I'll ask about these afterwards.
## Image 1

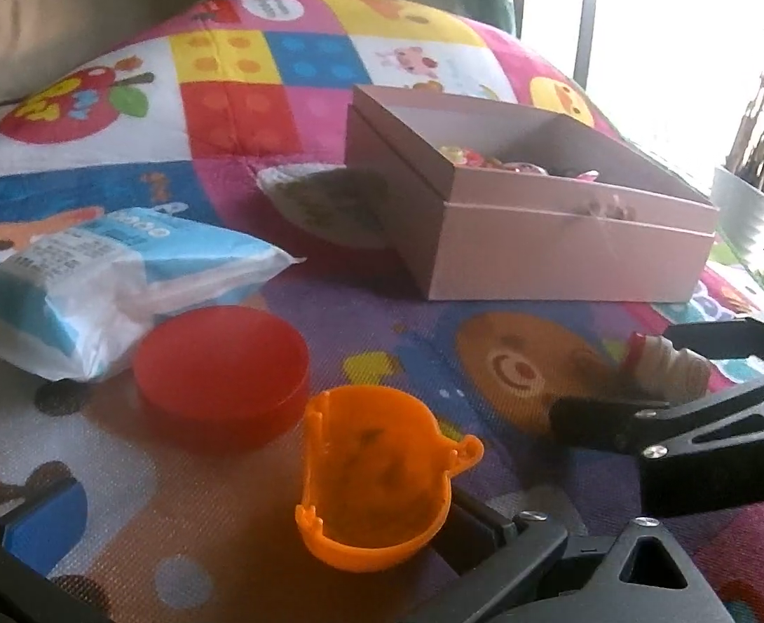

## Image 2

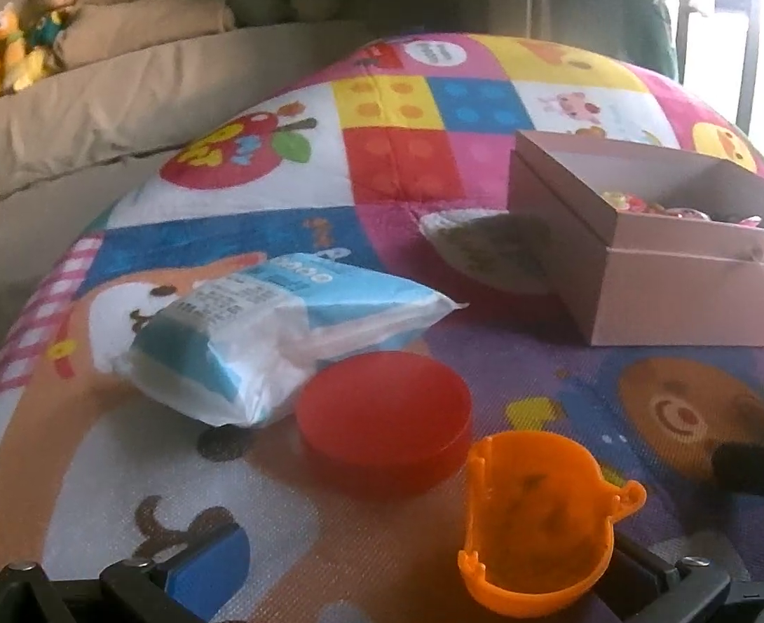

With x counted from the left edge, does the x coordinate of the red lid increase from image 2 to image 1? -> no
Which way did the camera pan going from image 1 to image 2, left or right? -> left
